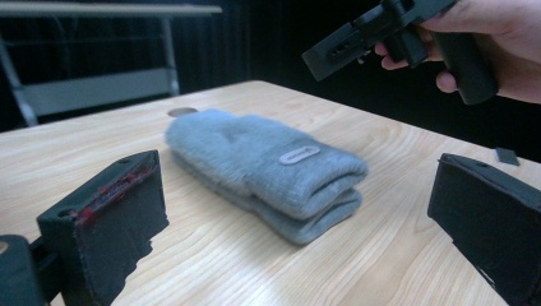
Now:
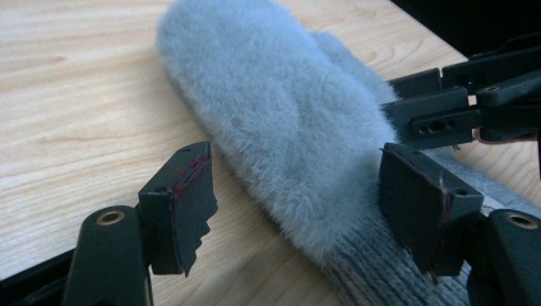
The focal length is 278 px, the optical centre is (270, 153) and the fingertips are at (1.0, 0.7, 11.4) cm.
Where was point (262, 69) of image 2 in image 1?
[209, 130]
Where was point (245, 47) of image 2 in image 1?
[202, 126]
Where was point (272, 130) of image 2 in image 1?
[217, 149]
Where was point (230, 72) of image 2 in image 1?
[197, 136]
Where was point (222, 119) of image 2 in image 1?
[195, 155]
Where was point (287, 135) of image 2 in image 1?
[224, 149]
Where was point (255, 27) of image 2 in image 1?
[206, 118]
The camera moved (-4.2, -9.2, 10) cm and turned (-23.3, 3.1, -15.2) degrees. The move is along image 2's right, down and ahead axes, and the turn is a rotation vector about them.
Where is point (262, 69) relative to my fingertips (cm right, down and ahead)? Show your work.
Match in image 1: (209, 130)
Lens distortion: small
Without the rotation = (209, 130) rotated by (23.3, -3.1, 15.2) degrees = (209, -16)
Disparity in y = -16 − 69 = -85 px
Pixels from centre = -16 − 153 = -169 px
Depth = (focal length × move down − pixels from centre × move ahead) ÷ disparity = (278 × (-9.2) − (-169) × 10) ÷ (-85) = (-2557.6 − (-1690)) ÷ (-85) = -867.6 ÷ (-85) = 10.2 cm
Right of the camera = (x − centre x) × depth ÷ focal length = (262 − 270) × 10.2 ÷ 278 = -0.3 cm
Down from the camera = (y − centre y) × depth ÷ focal length = (69 − 153) × 10.2 ÷ 278 = -3.1 cm
Offset = (right, down, depth) − fingertips = (-0.3, -3.1, 10.2) − (1.0, 0.7, 11.4) = (-1.3, -3.8, -1.2) cm
Is that point where the fingertips would close? no
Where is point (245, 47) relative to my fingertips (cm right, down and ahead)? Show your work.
Match in image 1: (202, 126)
Lens distortion: small
Without the rotation = (202, 126) rotated by (23.3, -3.1, 15.2) degrees = (202, -24)
Disparity in y = -24 − 47 = -71 px
Pixels from centre = -24 − 153 = -177 px
Depth = (focal length × move down − pixels from centre × move ahead) ÷ disparity = (278 × (-9.2) − (-177) × 10) ÷ (-71) = (-2557.6 − (-1770)) ÷ (-71) = -787.6 ÷ (-71) = 11.1 cm
Right of the camera = (x − centre x) × depth ÷ focal length = (245 − 270) × 11.1 ÷ 278 = -1.0 cm
Down from the camera = (y − centre y) × depth ÷ focal length = (47 − 153) × 11.1 ÷ 278 = -4.2 cm
Offset = (right, down, depth) − fingertips = (-1.0, -4.2, 11.1) − (1.0, 0.7, 11.4) = (-2.0, -4.9, -0.3) cm
Is that point where the fingertips would close? no
